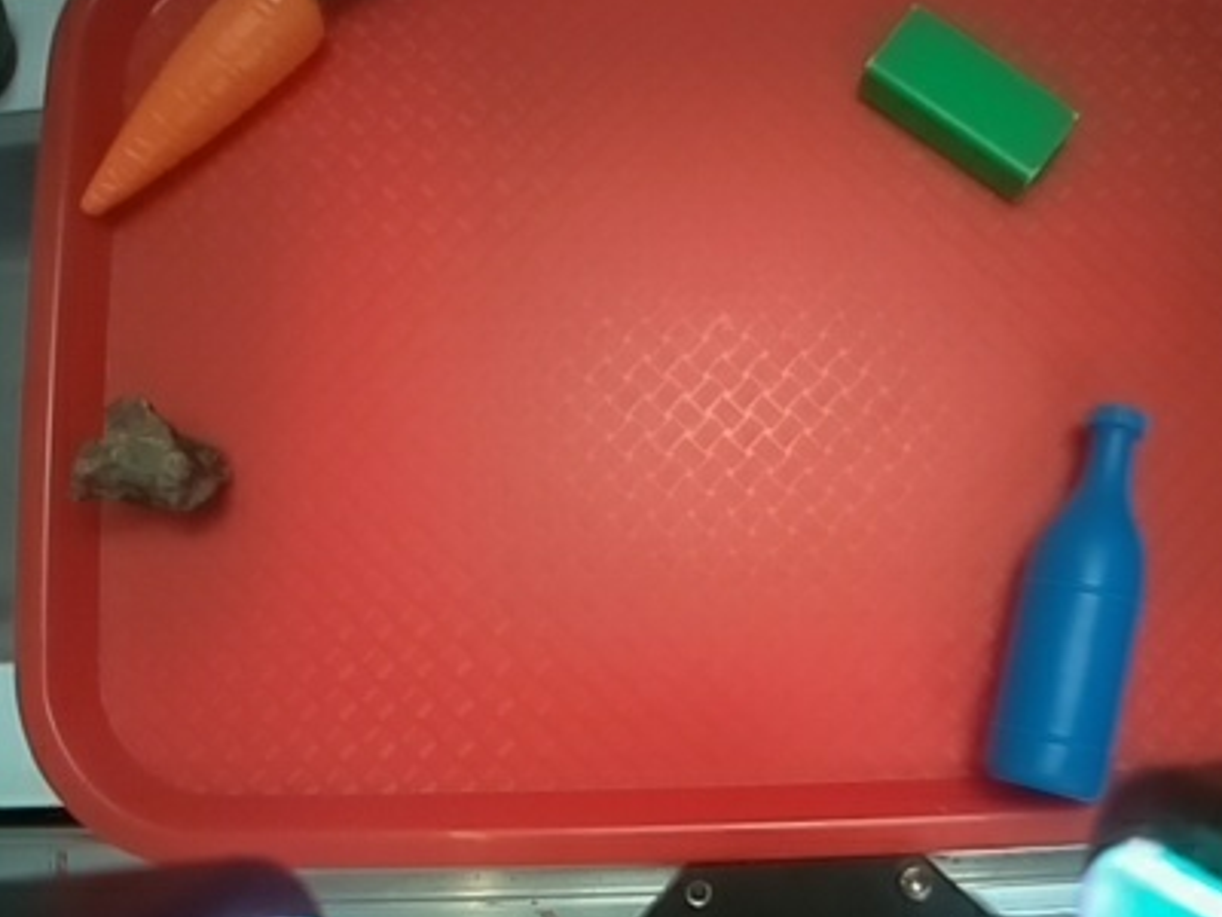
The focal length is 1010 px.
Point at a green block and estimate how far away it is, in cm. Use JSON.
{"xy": [966, 102], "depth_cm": 31.3}
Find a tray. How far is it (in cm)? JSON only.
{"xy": [719, 814], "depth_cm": 29.1}
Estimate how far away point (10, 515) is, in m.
0.313
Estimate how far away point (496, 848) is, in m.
0.286
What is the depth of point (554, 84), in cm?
32.5
